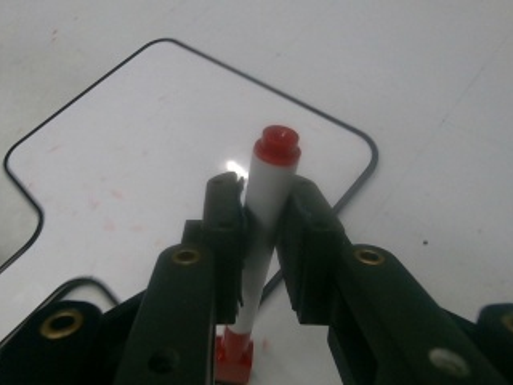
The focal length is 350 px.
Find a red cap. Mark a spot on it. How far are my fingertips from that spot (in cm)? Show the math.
Where the fingertips would meet: at (257, 219), depth ≈ 11.2 cm
Red cap: at (276, 148), depth ≈ 8.2 cm
Ahead = object depth − fingertip depth = 8.2 − 11.2 = -3.0 cm
Right of the fingertips ≈ 0.2 cm
Down from the fingertips ≈ -1.9 cm
Distance = √(ahead² + right² + down²) = √((-3.0)² + 0.2² + (-1.9)²) = 3.6 cm
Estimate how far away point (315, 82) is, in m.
0.233
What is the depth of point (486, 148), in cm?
18.7
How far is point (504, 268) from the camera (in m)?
0.155
